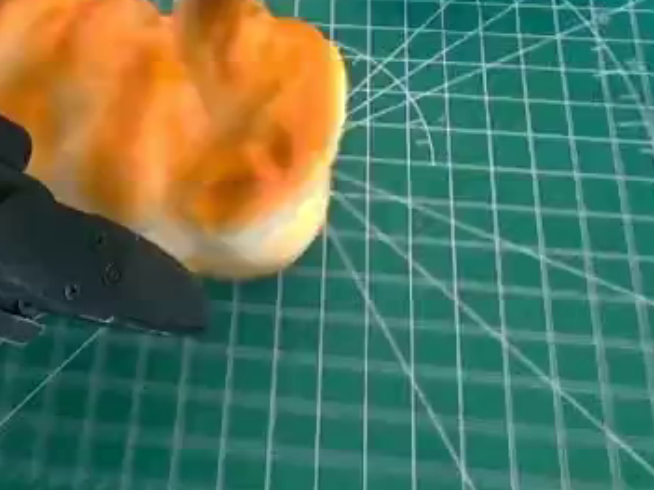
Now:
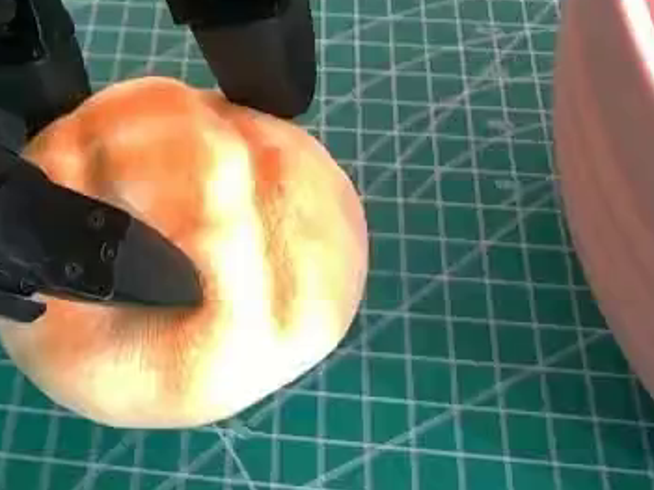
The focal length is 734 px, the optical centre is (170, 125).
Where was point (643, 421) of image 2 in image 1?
out of view
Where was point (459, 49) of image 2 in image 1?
out of view
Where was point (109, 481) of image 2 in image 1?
[455, 9]
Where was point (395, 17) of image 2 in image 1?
out of view
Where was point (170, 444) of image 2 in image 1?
out of view
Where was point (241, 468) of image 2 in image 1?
out of view
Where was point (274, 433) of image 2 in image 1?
out of view
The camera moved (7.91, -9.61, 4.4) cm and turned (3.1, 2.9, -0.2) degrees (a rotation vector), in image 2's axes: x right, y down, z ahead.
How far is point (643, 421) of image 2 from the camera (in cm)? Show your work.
Same point in image 1: out of view, so can't triangulate
Depth ≈ 15.7 cm
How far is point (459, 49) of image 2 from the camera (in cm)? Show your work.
Same point in image 1: out of view, so can't triangulate
Depth ≈ 21.0 cm
